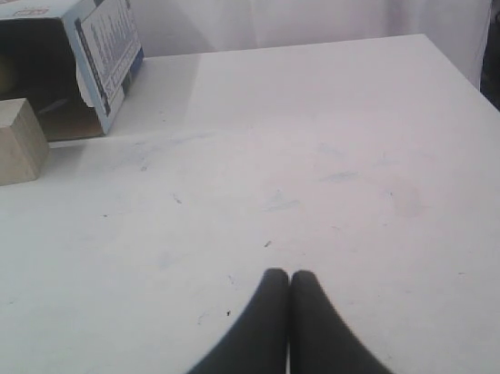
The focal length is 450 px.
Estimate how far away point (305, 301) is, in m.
0.097
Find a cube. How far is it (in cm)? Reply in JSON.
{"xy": [17, 142], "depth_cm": 35.9}
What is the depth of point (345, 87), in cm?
48.8
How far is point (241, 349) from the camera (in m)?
0.078
